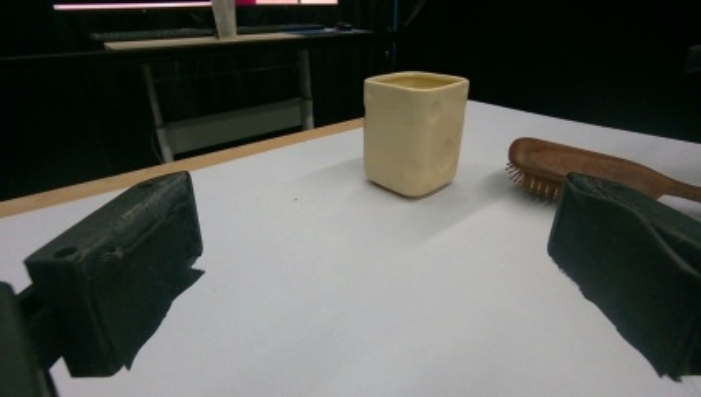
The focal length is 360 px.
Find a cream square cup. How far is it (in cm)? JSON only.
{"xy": [415, 100], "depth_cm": 31.3}
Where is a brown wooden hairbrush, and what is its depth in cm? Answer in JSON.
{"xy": [544, 161], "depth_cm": 33.4}
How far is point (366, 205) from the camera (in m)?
0.357
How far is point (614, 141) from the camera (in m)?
0.513
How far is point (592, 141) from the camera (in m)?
0.510
